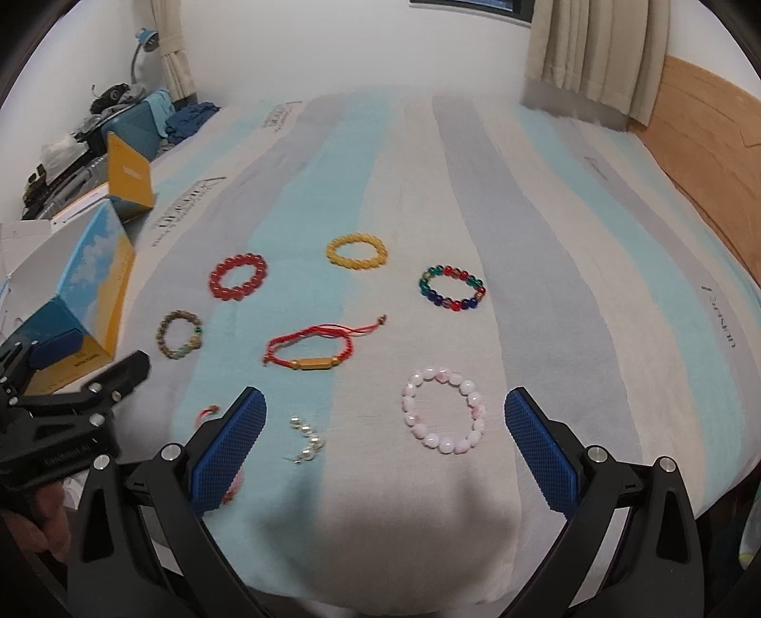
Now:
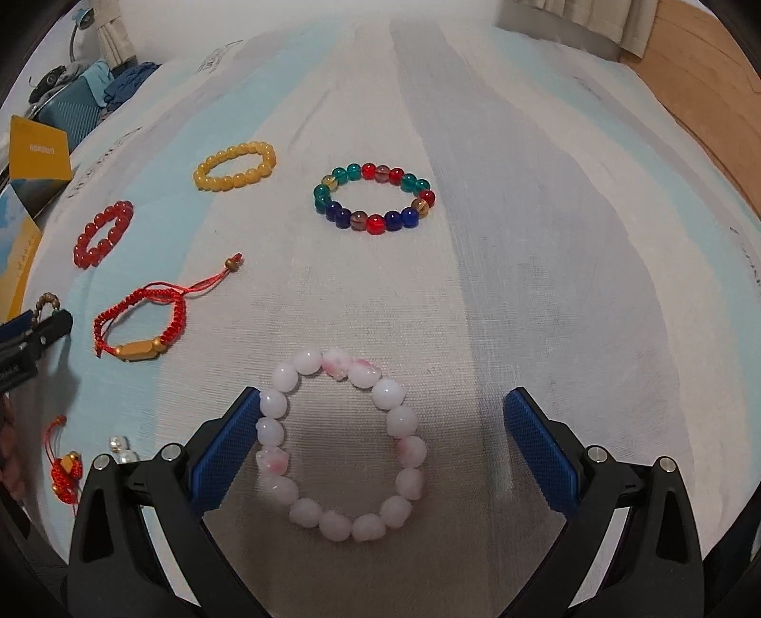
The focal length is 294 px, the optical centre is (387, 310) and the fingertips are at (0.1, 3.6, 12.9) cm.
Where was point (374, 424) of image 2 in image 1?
[461, 401]
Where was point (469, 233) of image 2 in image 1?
[505, 313]
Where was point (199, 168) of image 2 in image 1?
[329, 247]
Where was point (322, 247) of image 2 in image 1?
[429, 316]
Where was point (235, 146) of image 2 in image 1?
[352, 234]
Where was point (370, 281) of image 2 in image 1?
[455, 335]
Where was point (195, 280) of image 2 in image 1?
[357, 326]
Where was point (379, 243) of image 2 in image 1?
[458, 315]
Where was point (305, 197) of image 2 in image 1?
[412, 283]
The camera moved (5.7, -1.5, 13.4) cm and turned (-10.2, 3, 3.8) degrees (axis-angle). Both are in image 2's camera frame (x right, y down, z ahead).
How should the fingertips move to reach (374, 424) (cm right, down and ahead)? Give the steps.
In image 1: (461, 401)
Lens distortion: small
With the camera's turn undone = (461, 401) rotated by (10.2, -3, -3.8) degrees = (446, 341)
Parallax in y = 341 - 424 = -83 px
Pixels from centre = 341 - 310 = 31 px
Depth = (focal length * move down - pixels from centre * move ahead) / parallax = (294 * (-1.5) - 31 * 13.4) / (-83) = (-441 - 415.4) / (-83) = -856.4 / (-83) = 10.3 cm
Right of the camera ~ -0.5 cm
Down from the camera ~ 4.2 cm
Offset = (right, down, depth) - fingertips = (-0.5, 4.2, 10.3) - (0.1, 3.6, 12.9) = (-0.6, 0.6, -2.6) cm
Would the fingertips close on that exact spot? maybe
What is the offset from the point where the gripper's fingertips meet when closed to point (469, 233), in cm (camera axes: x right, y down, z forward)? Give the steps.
In image 1: (505, 313)
Lens distortion: too large to triangulate
Depth by eye ~ 15.1 cm
Right of the camera ~ 4.4 cm
Down from the camera ~ -4.1 cm
Offset = (right, down, depth) - fingertips = (4.4, -4.1, 15.1) - (0.1, 3.6, 12.9) = (4.3, -7.7, 2.2) cm
Would the fingertips close on that exact spot? no
